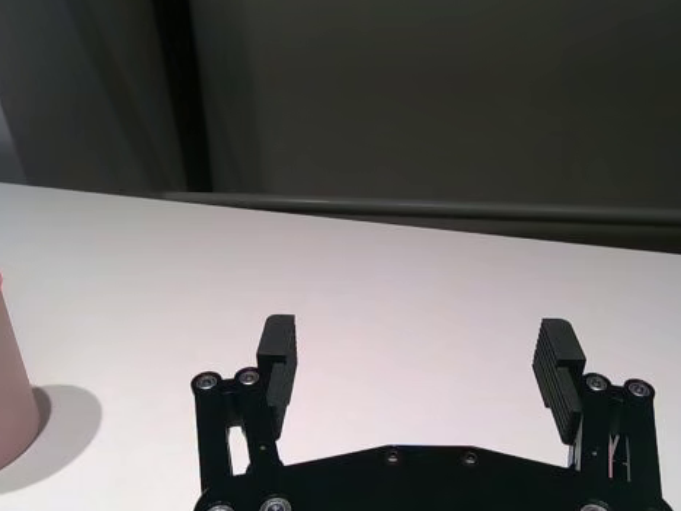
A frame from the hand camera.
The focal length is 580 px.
pixel (56, 10) camera distance: 67.8 centimetres
pixel (463, 421) distance to camera: 28.3 centimetres
depth of pixel (162, 491): 25.6 centimetres
pixel (419, 72) observed depth: 85.1 centimetres
pixel (409, 272) or pixel (614, 12) in front: Pixel (409, 272)
viewer distance to pixel (83, 73): 73.5 centimetres
estimated 3D distance, pixel (56, 10) to pixel (83, 73): 7.8 centimetres
distance pixel (614, 12) to pixel (463, 421): 70.9 centimetres
